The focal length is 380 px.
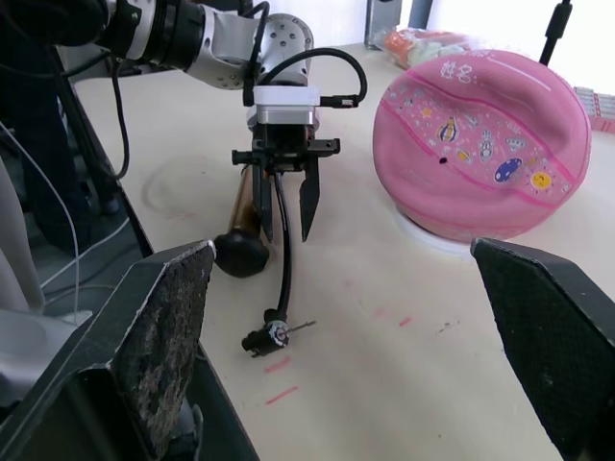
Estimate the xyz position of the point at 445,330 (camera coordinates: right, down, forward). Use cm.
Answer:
(10.1, 7.7, 28.0)

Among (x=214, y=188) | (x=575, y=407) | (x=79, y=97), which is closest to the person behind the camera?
(x=575, y=407)

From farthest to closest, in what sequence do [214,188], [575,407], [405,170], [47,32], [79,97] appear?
[79,97], [214,188], [405,170], [47,32], [575,407]

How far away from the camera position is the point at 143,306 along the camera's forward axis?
64mm

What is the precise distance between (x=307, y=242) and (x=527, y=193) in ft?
0.608

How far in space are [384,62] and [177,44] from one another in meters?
0.621

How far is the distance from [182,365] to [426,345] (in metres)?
0.228

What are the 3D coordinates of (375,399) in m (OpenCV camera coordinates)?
(0.041, 0.109, 0.239)

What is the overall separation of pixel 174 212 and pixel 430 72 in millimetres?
285

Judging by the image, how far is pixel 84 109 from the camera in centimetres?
61.0

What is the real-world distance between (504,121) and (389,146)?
0.097 metres

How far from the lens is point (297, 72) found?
32.3 centimetres

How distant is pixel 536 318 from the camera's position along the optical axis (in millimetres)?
74

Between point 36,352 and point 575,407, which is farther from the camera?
point 36,352

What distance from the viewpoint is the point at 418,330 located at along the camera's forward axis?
280 millimetres

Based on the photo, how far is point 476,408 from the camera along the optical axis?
0.763ft

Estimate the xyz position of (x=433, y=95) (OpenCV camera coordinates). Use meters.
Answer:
(0.109, -0.117, 0.330)

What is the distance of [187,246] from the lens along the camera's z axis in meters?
0.094

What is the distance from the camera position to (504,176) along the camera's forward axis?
292mm

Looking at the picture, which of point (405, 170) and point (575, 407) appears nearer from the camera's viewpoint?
point (575, 407)

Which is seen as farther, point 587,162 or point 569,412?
point 587,162

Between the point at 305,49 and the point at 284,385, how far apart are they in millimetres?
273

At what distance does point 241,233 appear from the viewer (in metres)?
0.307
